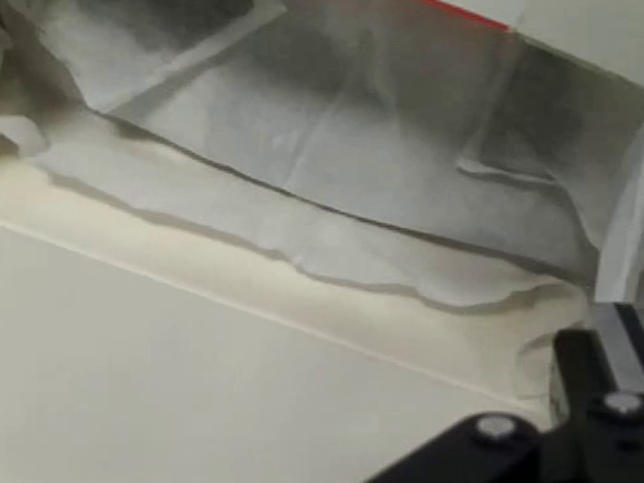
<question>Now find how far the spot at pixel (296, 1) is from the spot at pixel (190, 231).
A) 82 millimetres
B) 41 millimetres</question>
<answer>A)</answer>
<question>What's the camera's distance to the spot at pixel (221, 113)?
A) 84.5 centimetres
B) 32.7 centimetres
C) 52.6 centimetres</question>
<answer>B)</answer>
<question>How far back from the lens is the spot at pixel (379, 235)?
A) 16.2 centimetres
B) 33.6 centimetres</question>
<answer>B)</answer>
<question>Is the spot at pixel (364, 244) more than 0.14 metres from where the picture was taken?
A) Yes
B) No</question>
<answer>A)</answer>
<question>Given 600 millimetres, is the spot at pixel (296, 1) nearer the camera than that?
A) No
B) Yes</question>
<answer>B)</answer>
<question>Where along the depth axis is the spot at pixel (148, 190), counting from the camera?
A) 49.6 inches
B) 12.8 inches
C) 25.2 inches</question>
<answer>B)</answer>
